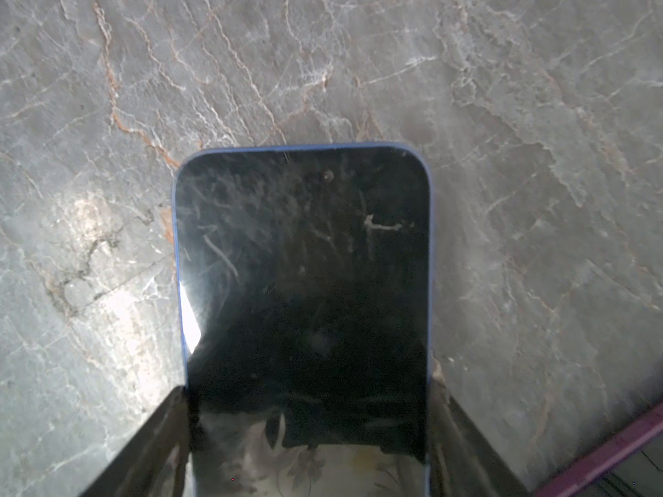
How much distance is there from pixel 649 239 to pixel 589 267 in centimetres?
2.8

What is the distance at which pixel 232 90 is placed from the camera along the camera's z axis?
0.117 meters

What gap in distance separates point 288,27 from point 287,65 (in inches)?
0.56

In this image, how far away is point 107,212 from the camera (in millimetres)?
113

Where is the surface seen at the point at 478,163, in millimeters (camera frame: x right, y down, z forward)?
(59, -33, 129)

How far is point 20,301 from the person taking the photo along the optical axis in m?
0.111

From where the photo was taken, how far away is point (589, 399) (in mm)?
140

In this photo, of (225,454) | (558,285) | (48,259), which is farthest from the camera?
(558,285)

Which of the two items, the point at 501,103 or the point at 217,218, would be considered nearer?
the point at 217,218

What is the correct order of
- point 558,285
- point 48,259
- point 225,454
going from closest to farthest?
point 225,454 → point 48,259 → point 558,285

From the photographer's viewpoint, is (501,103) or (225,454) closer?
(225,454)

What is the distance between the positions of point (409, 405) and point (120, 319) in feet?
0.354

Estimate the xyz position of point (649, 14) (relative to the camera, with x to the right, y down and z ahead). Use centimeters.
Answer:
(13.1, -9.1, 13.4)

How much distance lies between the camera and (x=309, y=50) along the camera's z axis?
0.391 feet

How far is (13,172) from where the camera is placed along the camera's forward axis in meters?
0.109

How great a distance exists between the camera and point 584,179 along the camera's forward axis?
0.135 metres

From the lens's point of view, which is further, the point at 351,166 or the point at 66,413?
the point at 66,413

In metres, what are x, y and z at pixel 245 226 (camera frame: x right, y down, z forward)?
(-0.024, -0.006, 0.083)

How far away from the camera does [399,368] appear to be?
8.9 cm

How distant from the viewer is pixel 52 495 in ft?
0.382

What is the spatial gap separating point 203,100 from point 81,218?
0.064m

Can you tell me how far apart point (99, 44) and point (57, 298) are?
0.095 metres

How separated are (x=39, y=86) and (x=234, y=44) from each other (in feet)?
0.255
